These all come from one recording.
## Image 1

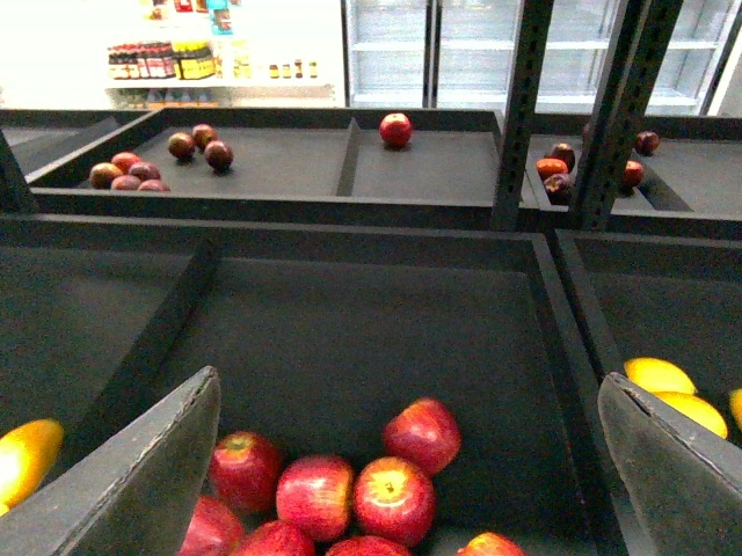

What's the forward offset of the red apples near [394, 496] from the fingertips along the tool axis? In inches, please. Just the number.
7.8
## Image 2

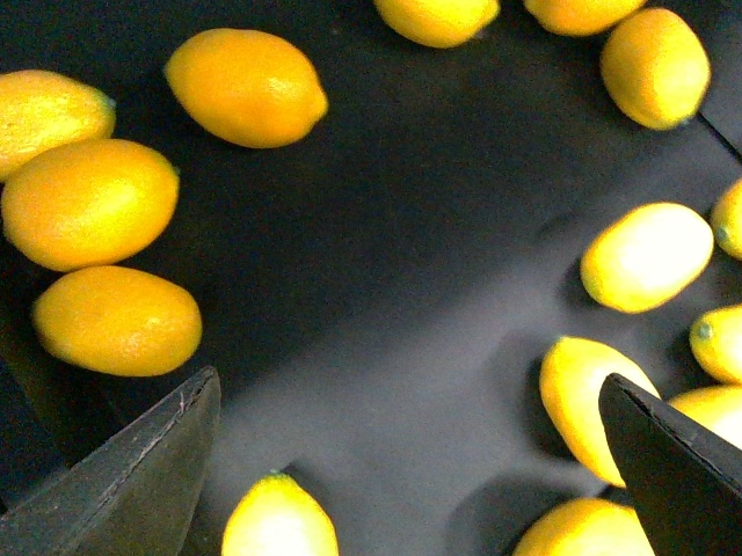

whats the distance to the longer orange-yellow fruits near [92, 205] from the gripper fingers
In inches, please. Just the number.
7.6
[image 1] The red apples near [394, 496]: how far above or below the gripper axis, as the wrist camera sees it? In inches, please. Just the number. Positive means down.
+12.5
